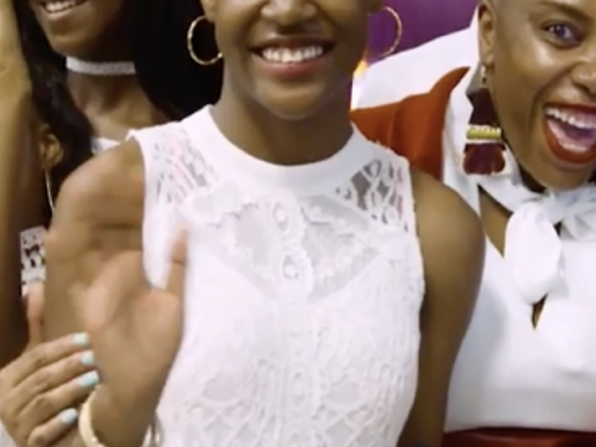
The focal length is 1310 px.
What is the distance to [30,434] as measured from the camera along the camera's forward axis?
0.85 meters

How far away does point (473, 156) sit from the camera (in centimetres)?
97

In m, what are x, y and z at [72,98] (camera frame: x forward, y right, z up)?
(0.97, -0.16, 0.09)

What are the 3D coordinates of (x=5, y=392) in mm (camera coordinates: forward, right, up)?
(866, -186, -107)

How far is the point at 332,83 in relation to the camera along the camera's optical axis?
32.9 inches

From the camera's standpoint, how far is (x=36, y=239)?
0.93 metres

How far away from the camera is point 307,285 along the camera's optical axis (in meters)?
0.86

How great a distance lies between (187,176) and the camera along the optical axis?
860 mm

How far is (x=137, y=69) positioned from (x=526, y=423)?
1.28 ft

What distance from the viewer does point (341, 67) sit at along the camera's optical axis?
83 cm

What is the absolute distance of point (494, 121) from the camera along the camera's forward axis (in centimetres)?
96

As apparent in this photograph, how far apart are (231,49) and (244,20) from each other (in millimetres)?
22

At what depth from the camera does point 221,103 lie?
881mm

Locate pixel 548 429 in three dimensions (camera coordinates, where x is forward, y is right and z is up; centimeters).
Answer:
(94, 18, -15)

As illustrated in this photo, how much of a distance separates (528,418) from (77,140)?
14.9 inches

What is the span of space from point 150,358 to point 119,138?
0.23 m

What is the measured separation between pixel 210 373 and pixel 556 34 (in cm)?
32

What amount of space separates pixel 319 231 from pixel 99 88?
229 millimetres
